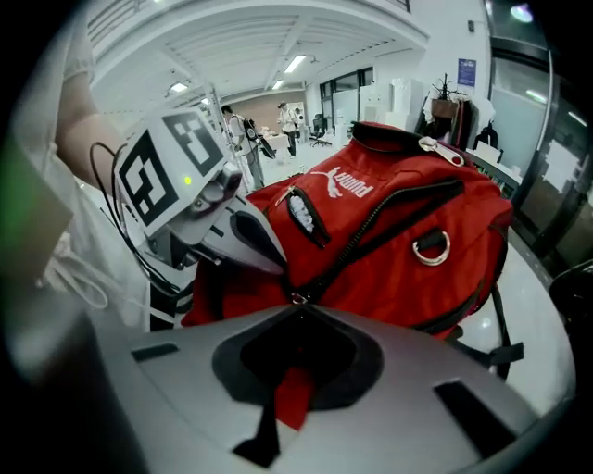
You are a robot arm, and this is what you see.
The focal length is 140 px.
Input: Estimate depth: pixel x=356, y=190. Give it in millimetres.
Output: 167 millimetres
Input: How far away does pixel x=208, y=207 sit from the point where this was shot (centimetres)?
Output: 11.4 centimetres
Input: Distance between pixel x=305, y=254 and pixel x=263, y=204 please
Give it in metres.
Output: 0.158 metres
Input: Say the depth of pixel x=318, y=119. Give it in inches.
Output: 155.2 inches
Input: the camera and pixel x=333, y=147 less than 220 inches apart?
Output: yep
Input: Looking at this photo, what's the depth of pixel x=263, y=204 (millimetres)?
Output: 268 millimetres
